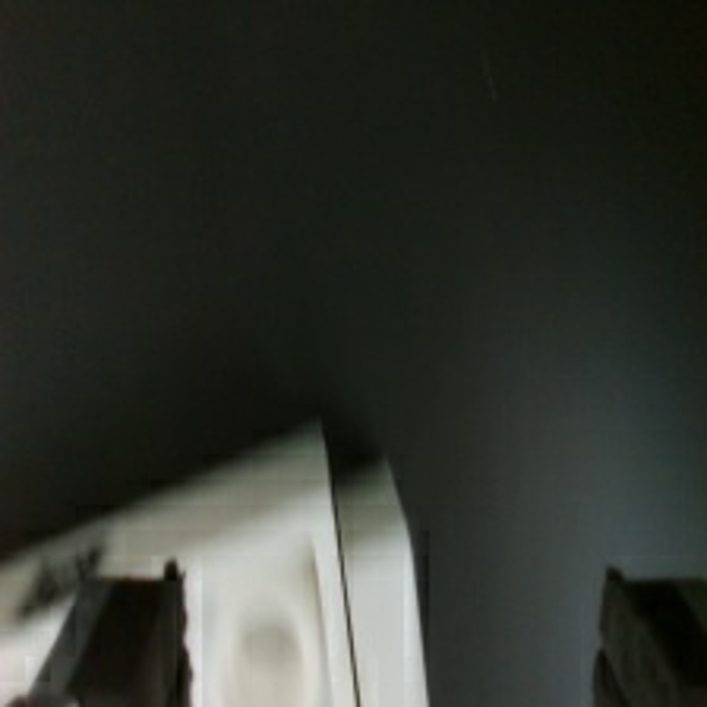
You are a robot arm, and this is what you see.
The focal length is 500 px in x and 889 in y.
How far away does the surface at 601,168 sit from the point where this was shot?
[A] 177 mm
[B] 277 mm
[C] 114 mm
A
Need depth of the surface at 364,493 from the camera.
[A] 99 mm
[B] 34 mm
[C] 58 mm
[D] 171 mm
D
how far is the surface at 601,168 from the surface at 478,80 in real life
[A] 49 mm
[B] 25 mm
A
Say the depth of the surface at 538,446.
[A] 94 mm
[B] 48 mm
[C] 367 mm
[D] 186 mm
D
Looking at this photo, what's the depth of the surface at 427,187?
[A] 49 mm
[B] 91 mm
[C] 170 mm
C
